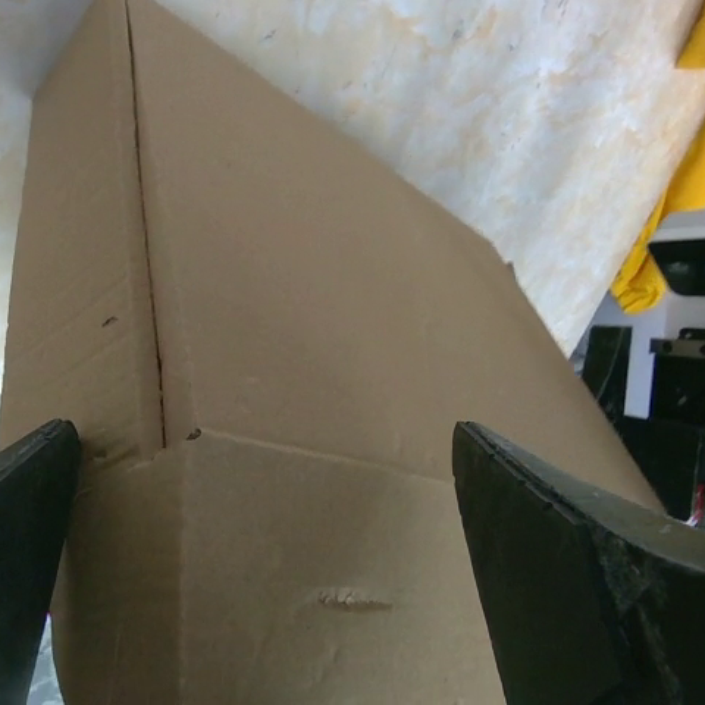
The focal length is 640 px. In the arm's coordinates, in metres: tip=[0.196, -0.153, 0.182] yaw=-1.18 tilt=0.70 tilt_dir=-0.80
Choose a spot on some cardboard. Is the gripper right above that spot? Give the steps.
Cardboard: pixel (272, 322)
Where the gripper would land: (267, 434)
Gap right in the image ≈ 0.016 m
Gap up in the image ≈ 0.016 m
Image right, in the arm's axes = (cos(yaw), sin(yaw)) = (cos(-1.18), sin(-1.18)) = (0.381, -0.925)
Image up, in the arm's axes = (-sin(yaw), cos(yaw)) = (0.925, 0.381)
Move = gap right × image right + gap up × image up = 0.016 × (0.381, -0.925) + 0.016 × (0.925, 0.381) = (0.021, -0.009) m
Goal = tip + move = (0.196, -0.153) + (0.021, -0.009) = (0.217, -0.162) m
Distance to move = √(0.021² + (-0.009)²) = 0.023 m
Lined up (within 0.02 m)? 0.023 ≥ 0.02, so no
